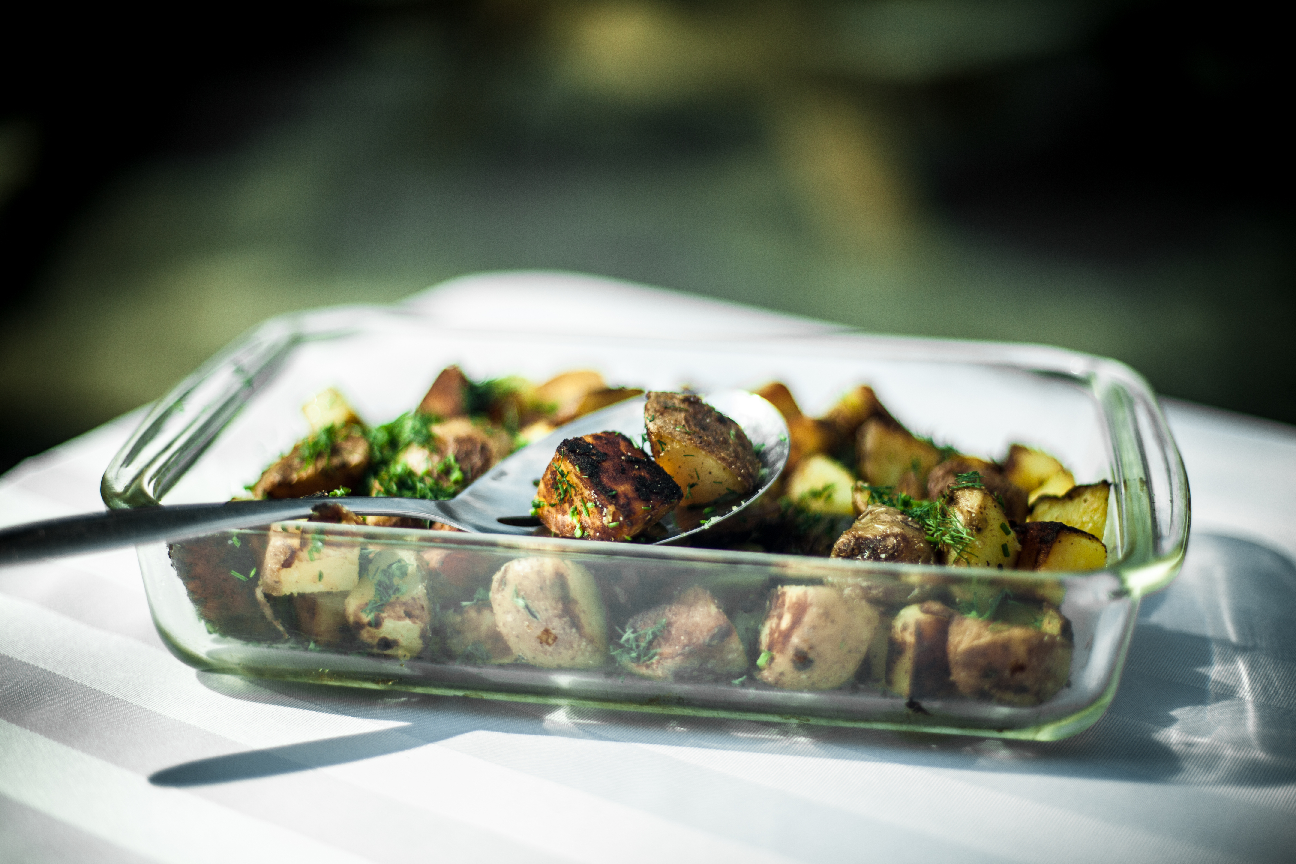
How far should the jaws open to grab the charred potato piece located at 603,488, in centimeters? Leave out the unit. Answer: 3
